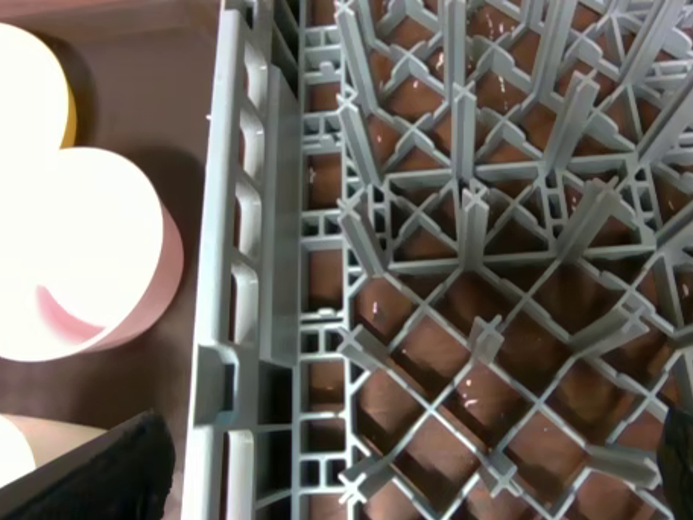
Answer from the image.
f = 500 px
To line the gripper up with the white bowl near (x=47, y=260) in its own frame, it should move 21.9 cm left and 4.6 cm down.
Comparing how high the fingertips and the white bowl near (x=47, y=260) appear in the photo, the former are lower.
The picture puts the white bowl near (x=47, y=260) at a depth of 29.8 cm.
